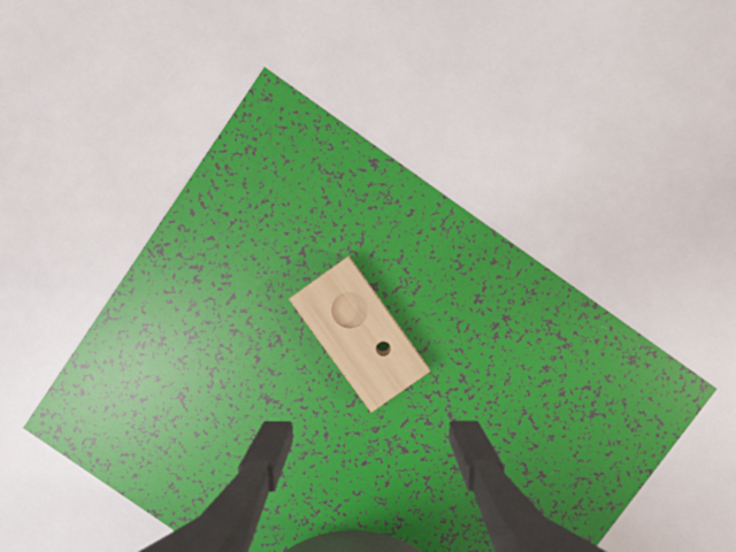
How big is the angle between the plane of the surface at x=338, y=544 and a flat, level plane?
82°
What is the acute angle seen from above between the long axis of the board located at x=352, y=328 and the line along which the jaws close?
55°
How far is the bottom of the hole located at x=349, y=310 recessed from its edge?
4 millimeters
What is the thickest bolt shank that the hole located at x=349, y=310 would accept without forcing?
22 millimeters
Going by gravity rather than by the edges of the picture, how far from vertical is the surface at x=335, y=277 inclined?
90°
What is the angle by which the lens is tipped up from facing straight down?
3°
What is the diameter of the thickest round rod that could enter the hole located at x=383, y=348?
10 millimeters
